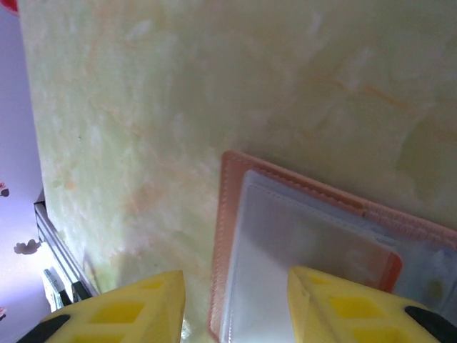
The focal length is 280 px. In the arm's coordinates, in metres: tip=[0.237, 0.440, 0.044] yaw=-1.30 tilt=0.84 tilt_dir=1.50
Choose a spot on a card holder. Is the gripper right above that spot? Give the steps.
Card holder: at (300, 236)
Going straight down, the gripper lands at: (274, 259)
Gap right in the picture ~ 0.012 m
Gap up in the picture ~ 0.012 m
Picture right, in the arm's axes = (cos(yaw), sin(yaw)) = (cos(-1.30), sin(-1.30)) = (0.267, -0.964)
Picture up, in the arm's axes = (-sin(yaw), cos(yaw)) = (0.964, 0.267)
Move = gap right * picture right + gap up * picture up = 0.012 * (0.267, -0.964) + 0.012 * (0.964, 0.267) = (0.015, -0.008) m
Goal = tip + move = (0.237, 0.440) + (0.015, -0.008) = (0.252, 0.432) m
Length of the move = sqrt(0.015**2 + (-0.008)**2) = 0.017 m
Lined up (within 0.02 m)? 0.017 < 0.02, so yes
